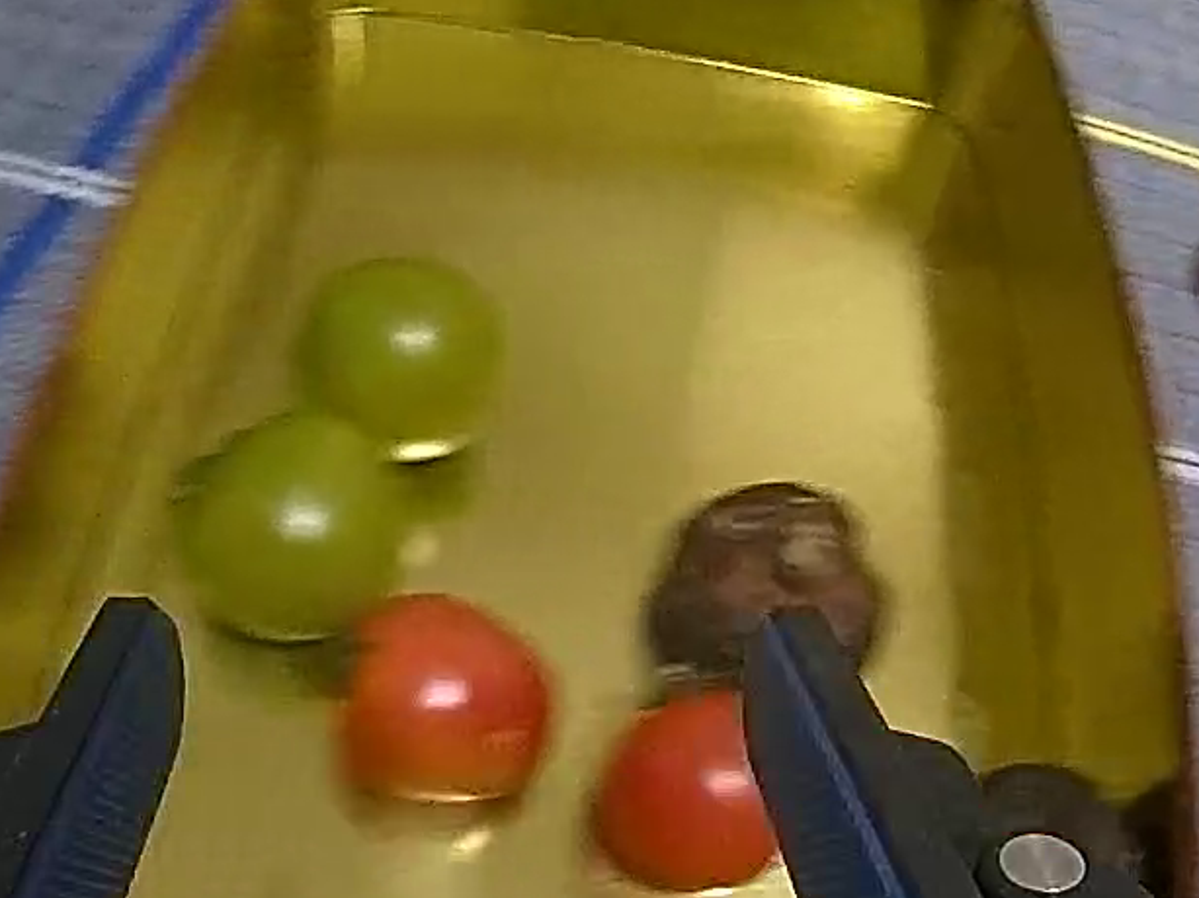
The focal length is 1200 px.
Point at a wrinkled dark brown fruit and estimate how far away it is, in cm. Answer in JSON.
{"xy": [782, 543], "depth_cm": 18.5}
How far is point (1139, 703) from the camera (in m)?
0.158
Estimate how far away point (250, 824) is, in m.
0.177
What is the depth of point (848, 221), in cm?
26.9
